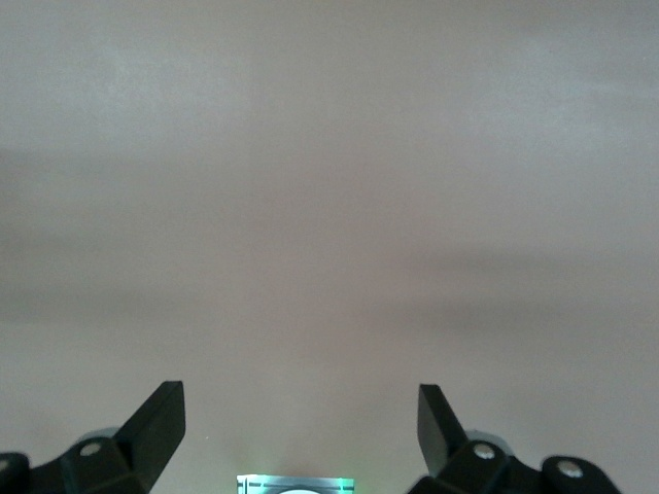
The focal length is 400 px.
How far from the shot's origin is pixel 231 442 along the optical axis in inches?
25.14

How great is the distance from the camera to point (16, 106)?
52.2 cm

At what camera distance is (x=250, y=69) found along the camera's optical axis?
1.691 ft

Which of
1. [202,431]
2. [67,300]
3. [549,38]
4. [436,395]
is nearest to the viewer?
[436,395]

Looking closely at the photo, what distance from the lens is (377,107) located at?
0.53 metres

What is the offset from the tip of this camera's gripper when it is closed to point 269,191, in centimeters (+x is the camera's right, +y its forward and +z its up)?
(-7.6, 38.7, 13.8)

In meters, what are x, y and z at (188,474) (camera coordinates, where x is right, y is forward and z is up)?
(-0.237, 0.652, -0.374)

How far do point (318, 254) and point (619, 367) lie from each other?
1.650ft

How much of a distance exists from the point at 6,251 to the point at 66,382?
0.21 metres

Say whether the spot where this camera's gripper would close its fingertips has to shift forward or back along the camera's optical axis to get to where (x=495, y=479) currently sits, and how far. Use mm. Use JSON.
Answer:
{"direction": "back", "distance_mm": 69}

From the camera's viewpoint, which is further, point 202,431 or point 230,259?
point 202,431

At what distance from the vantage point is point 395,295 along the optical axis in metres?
0.59

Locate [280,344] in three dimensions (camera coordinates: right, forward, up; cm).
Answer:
(-7.8, 60.1, -14.4)

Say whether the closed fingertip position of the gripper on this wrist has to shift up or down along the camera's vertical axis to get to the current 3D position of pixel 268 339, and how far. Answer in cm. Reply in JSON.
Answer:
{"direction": "down", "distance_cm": 7.6}

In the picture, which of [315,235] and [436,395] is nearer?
[436,395]

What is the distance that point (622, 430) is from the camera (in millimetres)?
641

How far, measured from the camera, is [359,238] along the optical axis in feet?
1.86

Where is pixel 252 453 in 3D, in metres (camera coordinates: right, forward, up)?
(-0.129, 0.644, -0.333)

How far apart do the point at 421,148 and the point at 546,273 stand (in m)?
0.26

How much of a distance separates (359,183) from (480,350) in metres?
0.32

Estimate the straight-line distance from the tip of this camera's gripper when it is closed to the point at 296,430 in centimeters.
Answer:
52.8

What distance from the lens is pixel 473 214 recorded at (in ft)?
1.84

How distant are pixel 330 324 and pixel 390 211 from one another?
7.47 inches

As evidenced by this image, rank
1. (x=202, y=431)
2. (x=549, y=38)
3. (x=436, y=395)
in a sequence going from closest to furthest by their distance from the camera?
(x=436, y=395) < (x=549, y=38) < (x=202, y=431)

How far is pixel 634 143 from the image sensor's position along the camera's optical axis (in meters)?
0.54

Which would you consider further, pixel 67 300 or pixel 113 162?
pixel 67 300

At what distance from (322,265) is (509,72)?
0.36m
